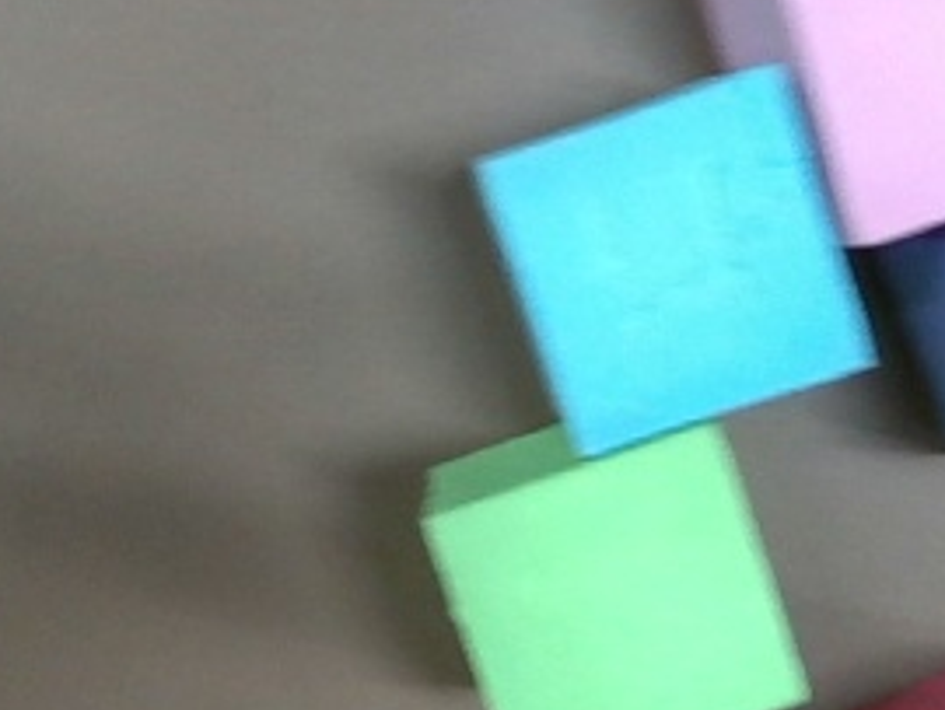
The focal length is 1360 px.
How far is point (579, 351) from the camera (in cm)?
26.5
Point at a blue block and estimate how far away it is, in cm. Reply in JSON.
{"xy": [666, 229], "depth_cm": 26.1}
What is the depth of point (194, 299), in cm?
32.4
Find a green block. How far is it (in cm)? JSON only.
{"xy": [610, 589], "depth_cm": 26.8}
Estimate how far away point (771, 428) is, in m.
0.321
